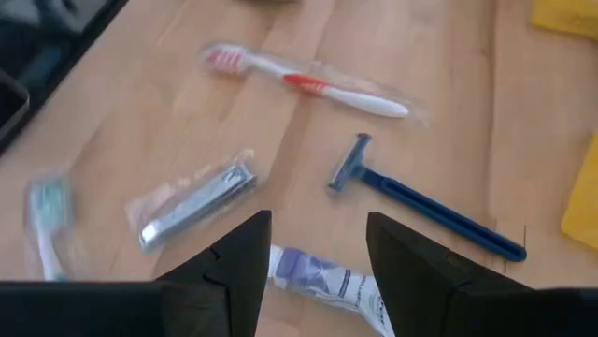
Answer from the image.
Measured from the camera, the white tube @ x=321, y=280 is 15.3 cm away.
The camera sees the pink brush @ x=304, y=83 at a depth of 22.8 cm.
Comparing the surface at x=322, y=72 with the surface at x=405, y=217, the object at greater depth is the surface at x=322, y=72.
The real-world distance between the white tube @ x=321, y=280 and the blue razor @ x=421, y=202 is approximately 7.9 cm.
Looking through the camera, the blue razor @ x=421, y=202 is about 18.4 cm away.
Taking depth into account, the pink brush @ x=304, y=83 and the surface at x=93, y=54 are 18.7 cm apart.
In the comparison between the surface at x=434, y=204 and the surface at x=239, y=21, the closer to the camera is the surface at x=434, y=204.
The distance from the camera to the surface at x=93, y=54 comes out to 26.1 cm.
